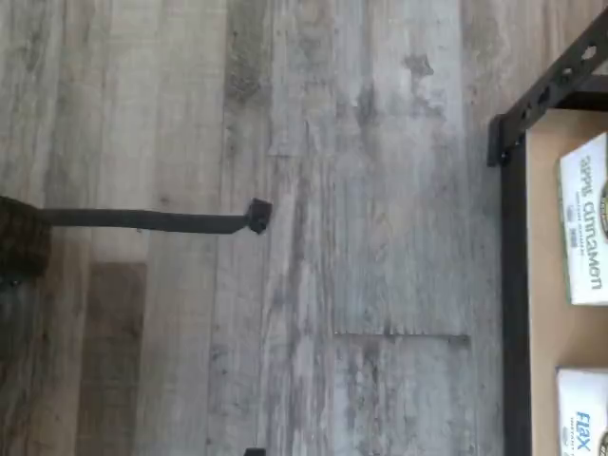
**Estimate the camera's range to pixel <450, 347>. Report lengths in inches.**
21.7 in.

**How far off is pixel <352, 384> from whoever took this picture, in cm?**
54.3 cm.

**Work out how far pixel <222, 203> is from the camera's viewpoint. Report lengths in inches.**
22.6 in.

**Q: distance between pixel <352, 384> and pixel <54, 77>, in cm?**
43.5 cm.

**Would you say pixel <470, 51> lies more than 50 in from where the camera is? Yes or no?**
No.

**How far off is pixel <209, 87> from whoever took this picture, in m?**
0.598 m.

